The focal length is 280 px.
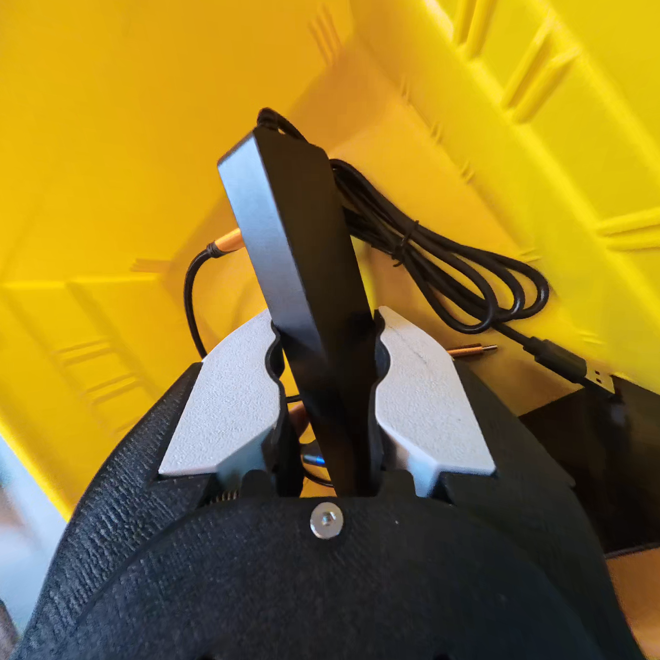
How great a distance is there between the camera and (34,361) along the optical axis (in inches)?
4.83

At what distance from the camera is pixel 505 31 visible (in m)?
0.065

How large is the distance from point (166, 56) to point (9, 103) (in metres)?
0.050

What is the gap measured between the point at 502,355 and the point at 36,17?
8.04 inches

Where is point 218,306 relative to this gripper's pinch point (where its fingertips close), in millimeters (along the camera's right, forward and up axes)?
(-76, 45, 6)

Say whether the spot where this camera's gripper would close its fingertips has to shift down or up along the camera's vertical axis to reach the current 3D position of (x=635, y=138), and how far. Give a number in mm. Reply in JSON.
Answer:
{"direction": "up", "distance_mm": 29}

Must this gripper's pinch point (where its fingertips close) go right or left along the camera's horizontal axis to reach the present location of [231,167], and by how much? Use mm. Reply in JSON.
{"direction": "left", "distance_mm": 33}

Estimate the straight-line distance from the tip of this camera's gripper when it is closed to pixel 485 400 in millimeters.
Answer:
85

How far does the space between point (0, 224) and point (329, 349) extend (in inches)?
5.51

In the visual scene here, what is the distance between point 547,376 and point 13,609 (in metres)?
0.727

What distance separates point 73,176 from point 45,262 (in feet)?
0.163

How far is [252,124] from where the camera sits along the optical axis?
13.8 centimetres

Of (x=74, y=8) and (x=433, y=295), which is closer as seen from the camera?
(x=74, y=8)

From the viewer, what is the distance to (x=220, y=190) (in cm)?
16.4

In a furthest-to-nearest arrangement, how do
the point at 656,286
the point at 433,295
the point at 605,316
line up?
the point at 433,295 → the point at 605,316 → the point at 656,286

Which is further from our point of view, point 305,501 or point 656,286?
point 656,286

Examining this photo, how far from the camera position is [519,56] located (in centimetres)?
6.6

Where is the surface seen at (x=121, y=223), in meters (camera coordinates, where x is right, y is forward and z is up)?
(-0.107, 0.142, 0.055)

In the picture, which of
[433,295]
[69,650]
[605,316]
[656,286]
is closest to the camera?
[69,650]

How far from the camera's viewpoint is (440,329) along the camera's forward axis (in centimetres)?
14.8

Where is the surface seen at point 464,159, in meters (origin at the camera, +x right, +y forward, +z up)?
(0.058, 0.118, 0.073)

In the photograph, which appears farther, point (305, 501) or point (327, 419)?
point (327, 419)

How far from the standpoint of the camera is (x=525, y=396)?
0.467ft

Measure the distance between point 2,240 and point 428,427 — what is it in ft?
0.584

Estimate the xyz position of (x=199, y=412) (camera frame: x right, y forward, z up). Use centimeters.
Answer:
(-3.5, 7.4, -2.2)

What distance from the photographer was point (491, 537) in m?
0.047

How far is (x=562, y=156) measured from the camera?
0.074m
